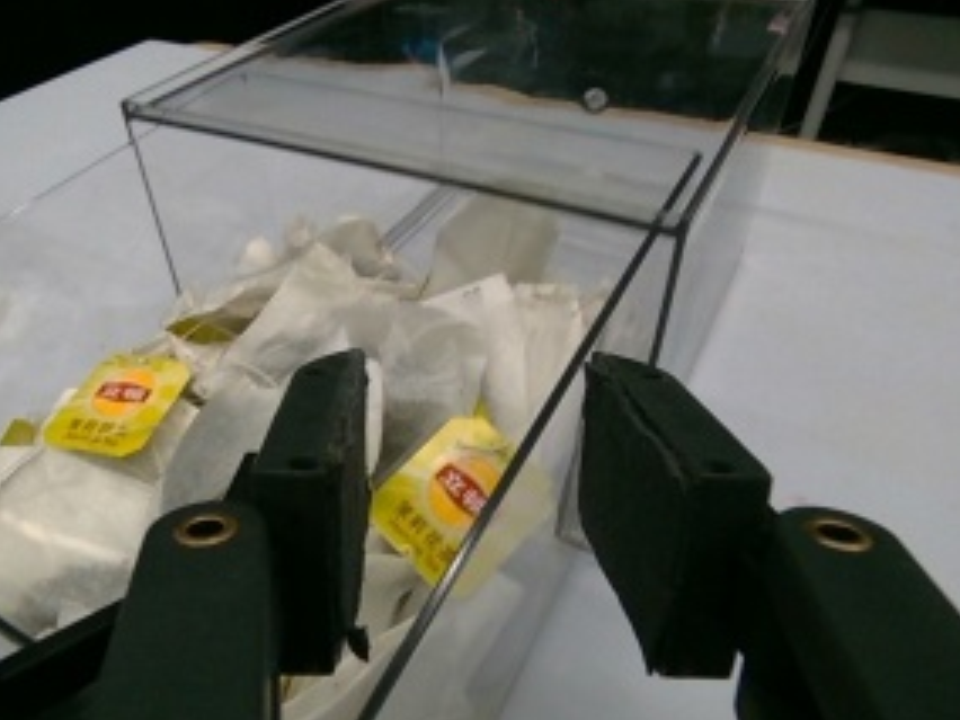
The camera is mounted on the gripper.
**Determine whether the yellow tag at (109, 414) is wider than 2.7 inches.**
no

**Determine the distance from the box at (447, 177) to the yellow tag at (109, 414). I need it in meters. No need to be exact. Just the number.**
0.10

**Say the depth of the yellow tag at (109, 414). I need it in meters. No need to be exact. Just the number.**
0.18

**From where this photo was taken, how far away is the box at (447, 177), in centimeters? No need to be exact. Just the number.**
16

